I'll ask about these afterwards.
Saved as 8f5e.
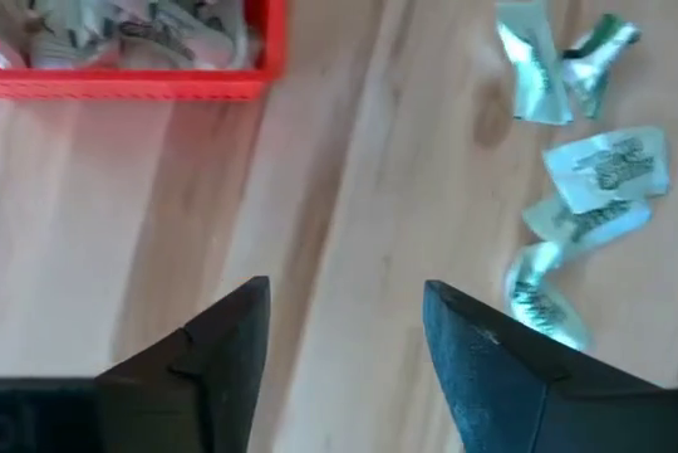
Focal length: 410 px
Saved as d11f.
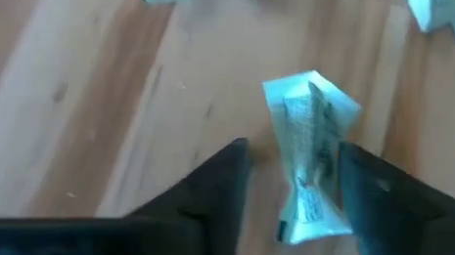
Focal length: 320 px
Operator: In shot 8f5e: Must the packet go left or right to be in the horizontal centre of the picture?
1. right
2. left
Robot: 2. left
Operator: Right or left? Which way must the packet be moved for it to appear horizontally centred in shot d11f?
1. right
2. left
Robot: 2. left
